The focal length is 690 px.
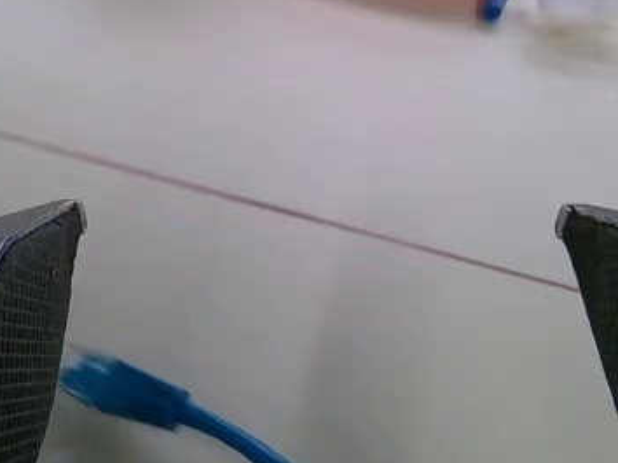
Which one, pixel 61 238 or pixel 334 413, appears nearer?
pixel 61 238

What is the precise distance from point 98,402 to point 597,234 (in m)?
0.102

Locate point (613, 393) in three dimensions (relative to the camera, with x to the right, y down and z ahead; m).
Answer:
(0.038, 0.020, 0.095)

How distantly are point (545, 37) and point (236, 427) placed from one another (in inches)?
9.82

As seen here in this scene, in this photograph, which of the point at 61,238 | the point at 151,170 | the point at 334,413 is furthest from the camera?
the point at 151,170

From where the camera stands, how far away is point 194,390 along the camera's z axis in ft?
0.498

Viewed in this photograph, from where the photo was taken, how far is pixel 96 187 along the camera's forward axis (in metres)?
0.198

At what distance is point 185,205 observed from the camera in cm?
19.9

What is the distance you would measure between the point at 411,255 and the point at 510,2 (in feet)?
0.648

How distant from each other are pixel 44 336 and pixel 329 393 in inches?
3.57

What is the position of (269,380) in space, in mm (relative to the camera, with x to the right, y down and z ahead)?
(-9, 33, 159)

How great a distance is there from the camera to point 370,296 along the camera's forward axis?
0.186 meters

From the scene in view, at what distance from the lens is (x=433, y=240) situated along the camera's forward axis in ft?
0.680

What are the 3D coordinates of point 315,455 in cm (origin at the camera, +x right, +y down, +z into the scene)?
(0.1, 4.6, 14.7)

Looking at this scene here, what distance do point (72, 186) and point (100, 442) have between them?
3.32 inches

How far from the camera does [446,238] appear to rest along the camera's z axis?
8.21 inches

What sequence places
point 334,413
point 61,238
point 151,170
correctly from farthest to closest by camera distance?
point 151,170 → point 334,413 → point 61,238

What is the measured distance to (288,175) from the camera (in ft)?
0.715

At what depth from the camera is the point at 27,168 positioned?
19.8 cm

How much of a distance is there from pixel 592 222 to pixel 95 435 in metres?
0.102

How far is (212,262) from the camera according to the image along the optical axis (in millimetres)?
184

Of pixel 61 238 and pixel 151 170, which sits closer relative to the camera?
pixel 61 238
